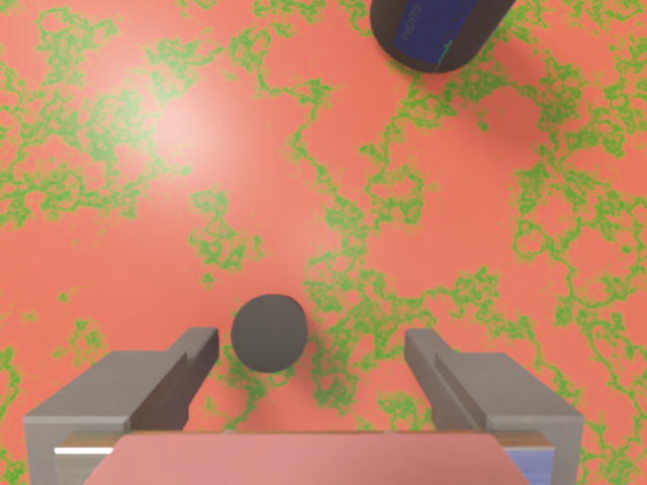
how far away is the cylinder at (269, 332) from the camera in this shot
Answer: It's roughly 11.3 centimeters from the lens.
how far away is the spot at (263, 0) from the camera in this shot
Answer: 19.3 centimeters.
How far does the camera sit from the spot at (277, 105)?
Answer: About 18.2 centimeters.
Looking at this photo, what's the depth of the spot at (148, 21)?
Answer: The spot at (148, 21) sits about 18.5 centimeters away.
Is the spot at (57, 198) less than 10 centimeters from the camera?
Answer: no
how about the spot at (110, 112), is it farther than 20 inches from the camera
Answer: no
